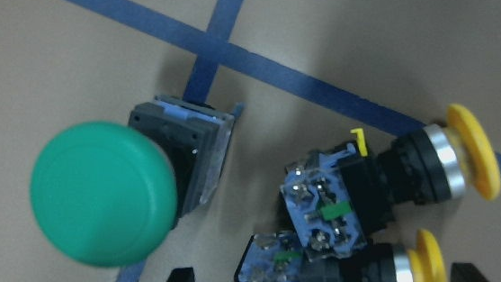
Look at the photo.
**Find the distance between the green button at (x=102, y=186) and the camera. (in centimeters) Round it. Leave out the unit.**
10

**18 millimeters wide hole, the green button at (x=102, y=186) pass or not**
No

